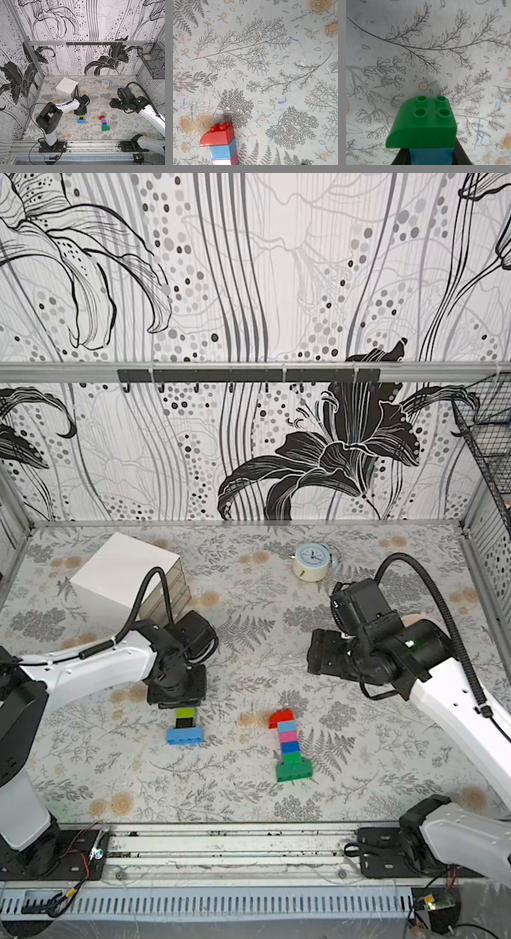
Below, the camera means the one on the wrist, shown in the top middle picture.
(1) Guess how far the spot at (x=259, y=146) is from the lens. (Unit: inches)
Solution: about 11.0 in
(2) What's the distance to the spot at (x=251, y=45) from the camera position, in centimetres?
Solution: about 27.7 cm
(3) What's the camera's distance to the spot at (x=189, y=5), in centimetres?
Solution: about 29.2 cm
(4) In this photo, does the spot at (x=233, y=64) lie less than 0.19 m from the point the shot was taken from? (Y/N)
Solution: N
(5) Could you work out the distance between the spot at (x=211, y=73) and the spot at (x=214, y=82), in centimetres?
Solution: about 1.6 cm
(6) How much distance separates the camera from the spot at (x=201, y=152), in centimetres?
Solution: about 29.8 cm
